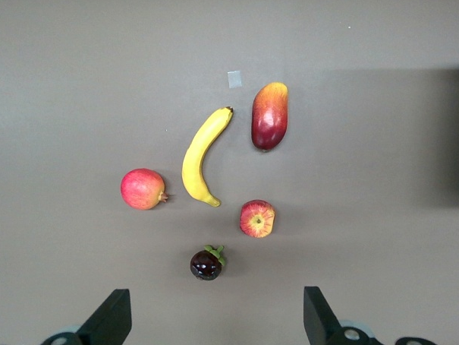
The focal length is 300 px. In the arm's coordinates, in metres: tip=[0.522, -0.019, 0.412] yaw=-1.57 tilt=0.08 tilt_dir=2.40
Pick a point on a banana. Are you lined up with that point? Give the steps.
Banana: at (215, 123)
Spot straight below the gripper: (243, 184)
Gap right in the image ≈ -0.046 m
Gap up in the image ≈ 0.116 m
Image right, in the arm's axes = (cos(yaw), sin(yaw)) = (cos(-1.57), sin(-1.57)) = (0.001, -1.000)
Image up, in the arm's axes = (-sin(yaw), cos(yaw)) = (1.000, 0.001)
Move = gap right * image right + gap up * image up = -0.046 * (0.001, -1.000) + 0.116 * (1.000, 0.001) = (0.116, 0.046) m
Goal = tip + move = (0.522, -0.019) + (0.116, 0.046) = (0.638, 0.027) m
Distance to move = sqrt(0.116^2 + 0.046^2) = 0.125 m
Lined up (within 0.02 m)? 0.125 >= 0.02, so no
